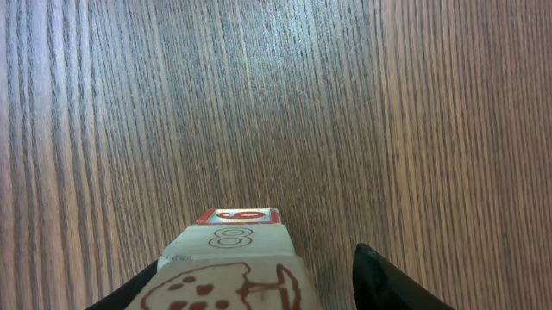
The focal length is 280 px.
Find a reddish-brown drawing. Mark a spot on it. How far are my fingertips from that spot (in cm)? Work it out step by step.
Where the fingertips would meet: at (272, 256), depth ≈ 9.5 cm
Reddish-brown drawing: at (216, 292), depth ≈ 4.9 cm
Ahead = object depth − fingertip depth = 4.9 − 9.5 = -4.6 cm
Right of the fingertips ≈ -1.0 cm
Down from the fingertips ≈ -1.0 cm
Distance = √(ahead² + right² + down²) = √((-4.6)² + (-1.0)² + (-1.0)²) = 4.8 cm
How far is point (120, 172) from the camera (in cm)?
12.0
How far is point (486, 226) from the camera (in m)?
0.125
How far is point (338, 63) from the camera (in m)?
0.123
